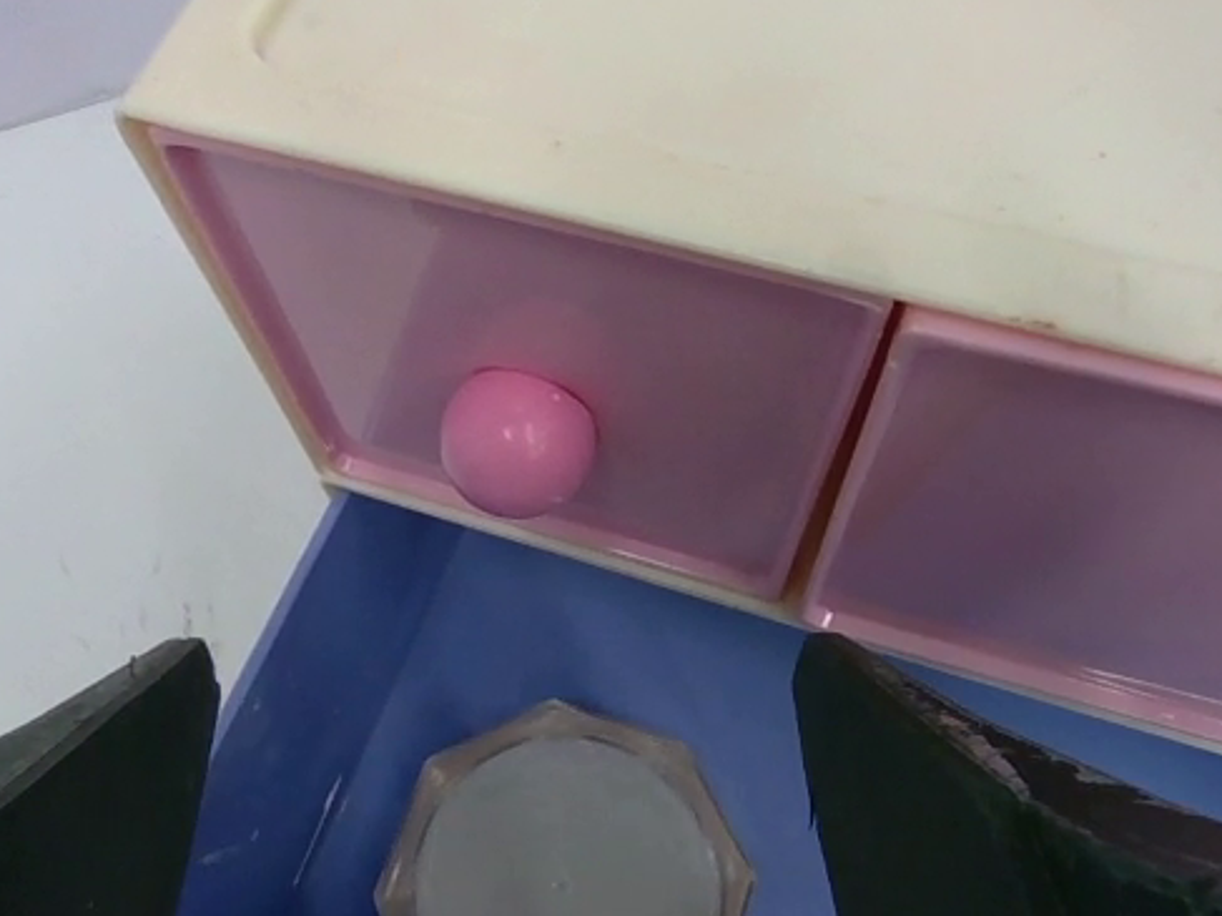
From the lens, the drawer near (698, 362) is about 11 centimeters away.
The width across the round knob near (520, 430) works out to 2 centimeters.
